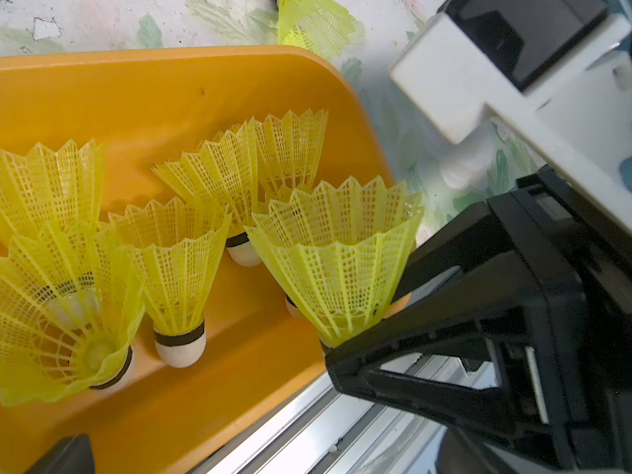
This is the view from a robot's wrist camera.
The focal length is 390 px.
Q1. Next target the orange-yellow storage box @ (92,86): what gripper-frame move gets the fingertips there, in m? A rough figure will do.
A1. Left by 0.08 meters, up by 0.06 meters, forward by 0.13 meters

Q2. How much should the claw move across and up or down to aim at the metal rail @ (322,448), in m? A rough figure will do.
A2. Right by 0.04 meters, down by 0.15 meters

Q3. Give the depth of the metal rail @ (322,448) relative to the camera. Report lengths in m. A rough figure will do.
A3. 0.25 meters

